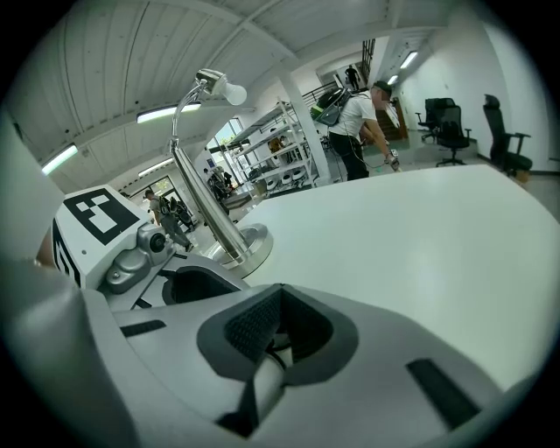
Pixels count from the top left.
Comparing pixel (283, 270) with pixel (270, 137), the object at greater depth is pixel (270, 137).
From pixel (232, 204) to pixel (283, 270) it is 16.6 ft.
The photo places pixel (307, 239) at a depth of 0.8 ft.
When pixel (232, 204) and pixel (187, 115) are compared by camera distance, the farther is pixel (232, 204).
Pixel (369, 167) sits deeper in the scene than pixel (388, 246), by 7.5 ft.
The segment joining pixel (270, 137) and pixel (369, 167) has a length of 7.8 ft.
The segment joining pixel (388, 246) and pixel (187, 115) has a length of 13.5 ft.
